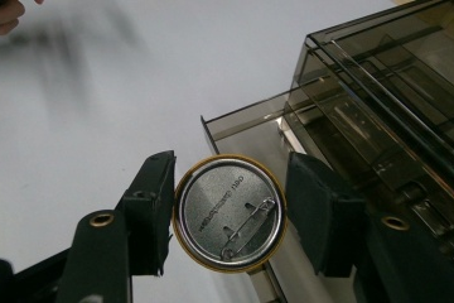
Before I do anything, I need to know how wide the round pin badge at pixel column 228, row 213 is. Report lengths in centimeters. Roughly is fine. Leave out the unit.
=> 3
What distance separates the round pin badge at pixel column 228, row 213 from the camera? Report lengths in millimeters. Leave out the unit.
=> 86
